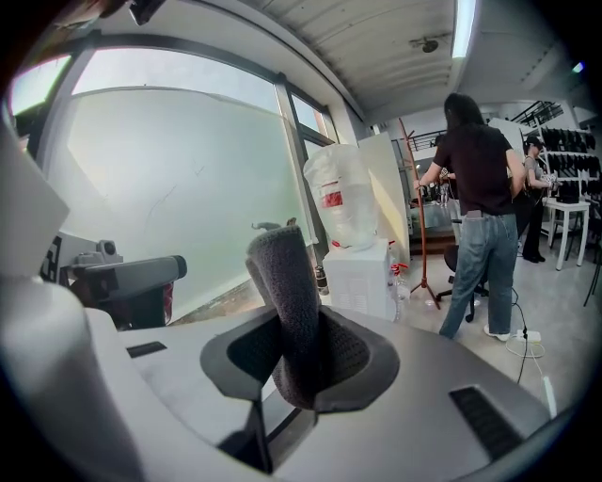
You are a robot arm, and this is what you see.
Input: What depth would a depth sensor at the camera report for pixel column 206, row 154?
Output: 0.64 m
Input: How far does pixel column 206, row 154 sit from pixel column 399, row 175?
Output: 1.91 m
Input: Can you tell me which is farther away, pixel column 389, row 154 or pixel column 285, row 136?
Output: Pixel column 389, row 154
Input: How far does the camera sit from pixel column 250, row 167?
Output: 0.86 m
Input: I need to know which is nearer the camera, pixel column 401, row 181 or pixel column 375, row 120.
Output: Pixel column 401, row 181
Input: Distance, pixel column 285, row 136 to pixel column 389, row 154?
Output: 1.26 m
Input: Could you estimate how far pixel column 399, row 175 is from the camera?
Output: 1.44 m
